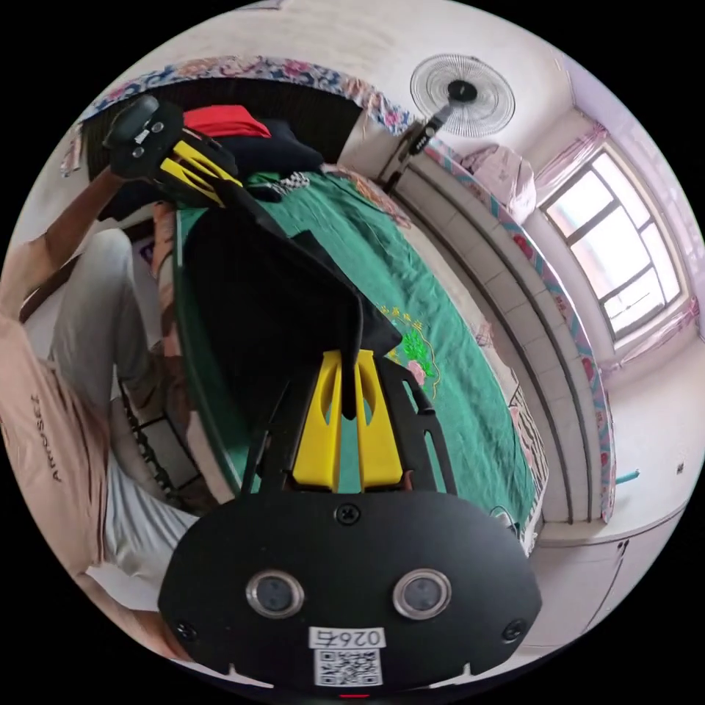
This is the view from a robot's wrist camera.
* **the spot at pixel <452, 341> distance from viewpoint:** 703 millimetres
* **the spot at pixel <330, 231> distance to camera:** 685 millimetres
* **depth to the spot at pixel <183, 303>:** 365 millimetres
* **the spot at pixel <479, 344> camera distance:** 813 millimetres
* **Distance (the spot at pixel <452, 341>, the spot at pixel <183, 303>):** 823 millimetres
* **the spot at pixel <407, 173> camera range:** 1274 millimetres
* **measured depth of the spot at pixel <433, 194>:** 1237 millimetres
